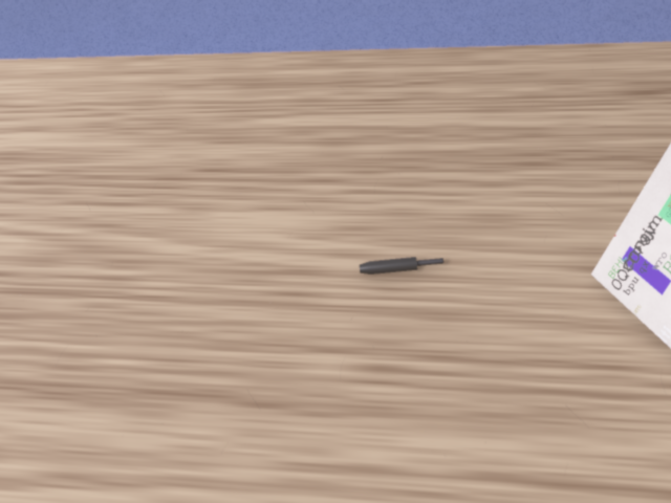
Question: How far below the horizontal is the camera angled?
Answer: about 41°

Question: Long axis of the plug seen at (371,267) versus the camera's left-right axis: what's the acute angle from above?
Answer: about 1°

